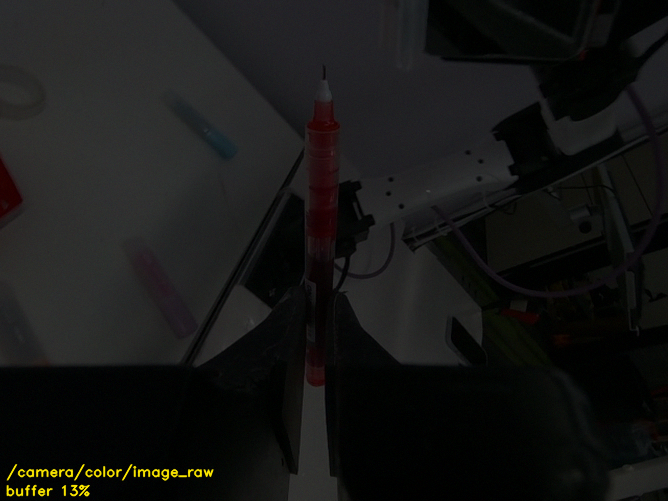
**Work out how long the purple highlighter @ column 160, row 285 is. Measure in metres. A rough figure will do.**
0.12 m

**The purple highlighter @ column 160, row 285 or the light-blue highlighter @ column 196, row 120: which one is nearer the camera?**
the purple highlighter

